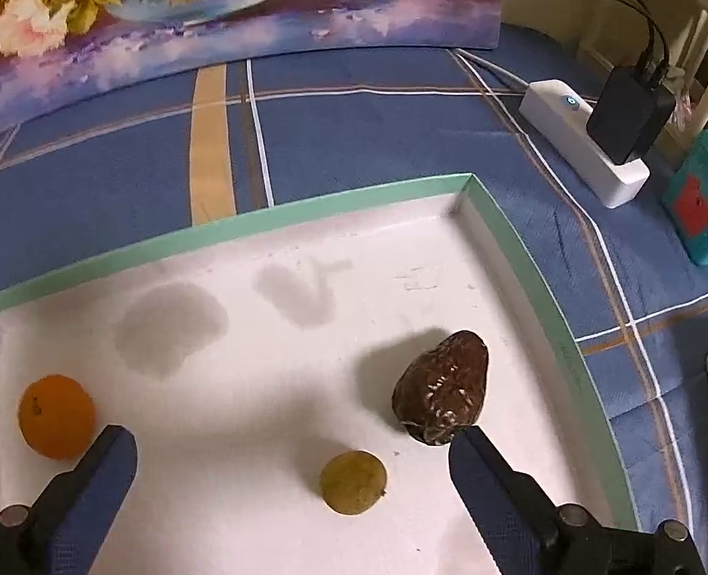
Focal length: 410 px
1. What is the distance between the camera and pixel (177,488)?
147 mm.
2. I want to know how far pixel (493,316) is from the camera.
201 mm.
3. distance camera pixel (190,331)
184 mm.
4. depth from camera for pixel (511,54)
360 mm.
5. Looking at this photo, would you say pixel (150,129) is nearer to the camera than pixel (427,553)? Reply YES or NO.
NO.
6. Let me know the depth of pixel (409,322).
196 mm.
